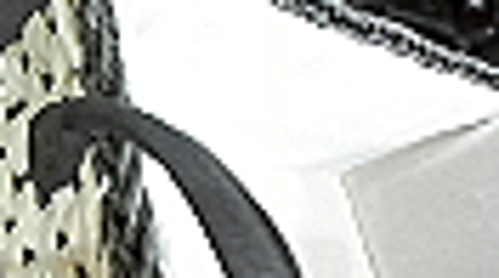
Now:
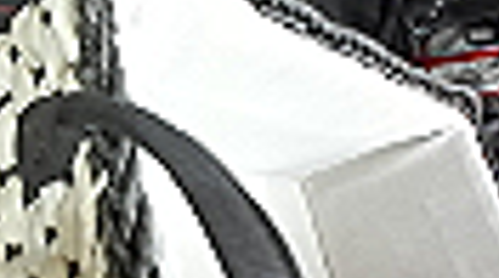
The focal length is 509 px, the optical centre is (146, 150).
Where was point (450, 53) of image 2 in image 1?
out of view
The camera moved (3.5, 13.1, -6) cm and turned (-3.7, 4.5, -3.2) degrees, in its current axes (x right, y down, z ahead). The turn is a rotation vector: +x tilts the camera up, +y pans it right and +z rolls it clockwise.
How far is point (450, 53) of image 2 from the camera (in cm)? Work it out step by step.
Match in image 1: out of view, so can't triangulate
Estimated depth: about 212.7 cm
